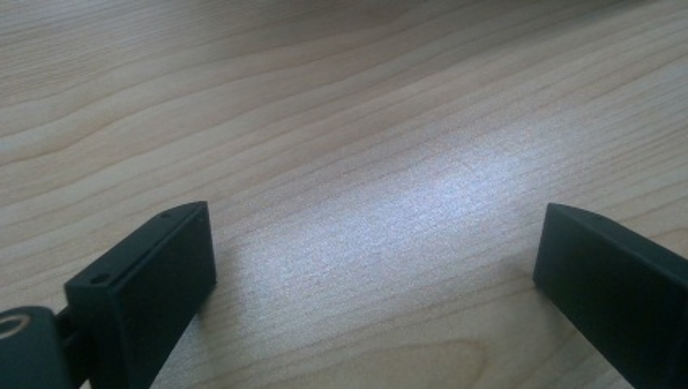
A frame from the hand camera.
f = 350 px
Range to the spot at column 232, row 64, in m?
0.177
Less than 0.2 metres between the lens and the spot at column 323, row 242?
yep
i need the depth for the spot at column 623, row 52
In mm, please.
175
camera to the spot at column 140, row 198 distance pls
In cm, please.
14.3
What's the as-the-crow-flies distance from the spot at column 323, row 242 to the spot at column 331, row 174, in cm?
2.9
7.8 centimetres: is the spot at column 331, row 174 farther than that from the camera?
yep
